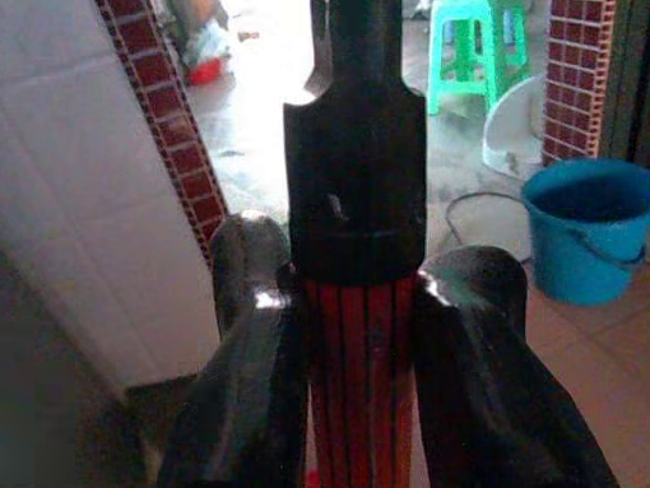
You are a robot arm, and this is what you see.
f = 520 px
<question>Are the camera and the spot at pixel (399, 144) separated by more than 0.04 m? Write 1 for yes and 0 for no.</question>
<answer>1</answer>
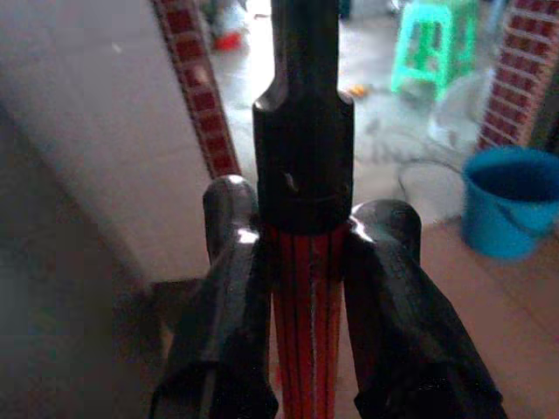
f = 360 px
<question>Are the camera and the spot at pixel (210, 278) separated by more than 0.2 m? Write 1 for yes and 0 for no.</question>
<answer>0</answer>
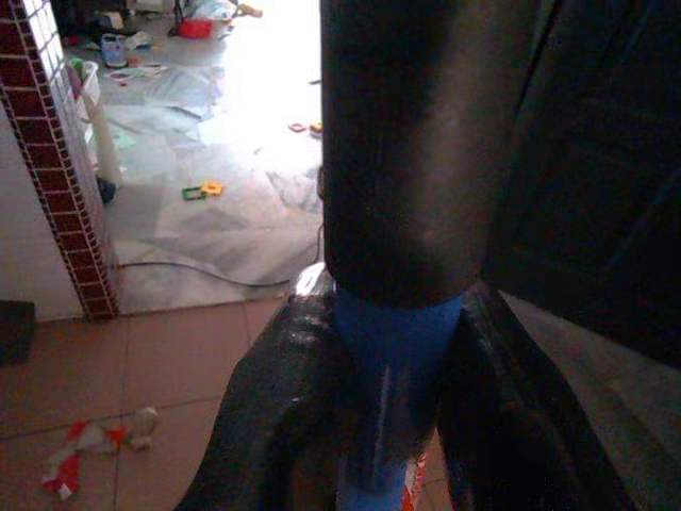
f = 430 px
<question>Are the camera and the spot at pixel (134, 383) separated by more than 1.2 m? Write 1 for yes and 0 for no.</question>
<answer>0</answer>
